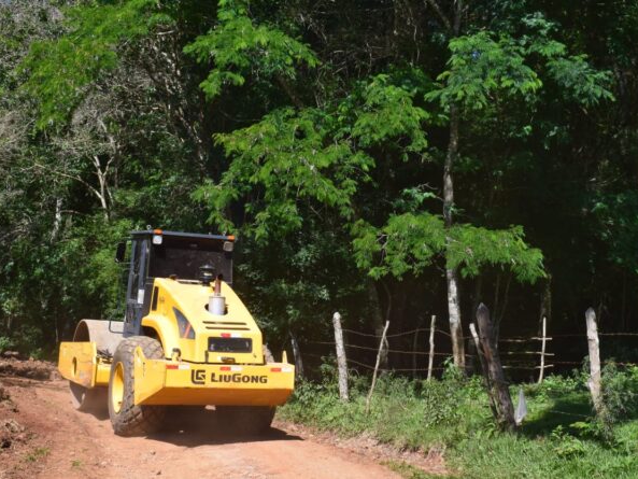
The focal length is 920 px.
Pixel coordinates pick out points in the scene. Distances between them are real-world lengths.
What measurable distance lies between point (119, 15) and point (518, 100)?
7785 millimetres

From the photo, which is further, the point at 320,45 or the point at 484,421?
the point at 320,45

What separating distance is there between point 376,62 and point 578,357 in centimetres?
1216

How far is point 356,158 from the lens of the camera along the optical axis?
16.7m

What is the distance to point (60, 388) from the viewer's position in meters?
19.0

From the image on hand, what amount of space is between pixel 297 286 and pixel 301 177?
3422 mm

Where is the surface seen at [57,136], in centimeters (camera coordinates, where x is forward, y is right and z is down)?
(2377, -673, -266)

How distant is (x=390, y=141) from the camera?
17.6m

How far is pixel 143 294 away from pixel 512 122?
8.90 m

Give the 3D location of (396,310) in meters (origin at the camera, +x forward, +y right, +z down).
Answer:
(23.17, 1.96, 1.80)

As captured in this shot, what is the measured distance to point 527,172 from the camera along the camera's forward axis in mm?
19771

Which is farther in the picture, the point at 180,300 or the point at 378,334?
the point at 378,334

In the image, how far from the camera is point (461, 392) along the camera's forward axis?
13.2 meters

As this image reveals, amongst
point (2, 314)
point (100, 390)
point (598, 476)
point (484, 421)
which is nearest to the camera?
point (598, 476)

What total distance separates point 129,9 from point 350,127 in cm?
468

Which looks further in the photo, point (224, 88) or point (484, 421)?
point (224, 88)

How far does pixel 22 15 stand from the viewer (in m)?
24.6

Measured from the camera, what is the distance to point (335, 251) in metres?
19.0

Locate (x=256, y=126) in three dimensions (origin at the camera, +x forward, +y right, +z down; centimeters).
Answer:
(1676, -114, -206)

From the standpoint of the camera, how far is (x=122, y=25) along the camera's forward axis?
17440 mm

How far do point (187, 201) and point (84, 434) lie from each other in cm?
930

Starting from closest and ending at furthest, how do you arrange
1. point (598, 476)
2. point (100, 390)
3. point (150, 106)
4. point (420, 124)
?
1. point (598, 476)
2. point (100, 390)
3. point (420, 124)
4. point (150, 106)

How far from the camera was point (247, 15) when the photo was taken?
17970 mm
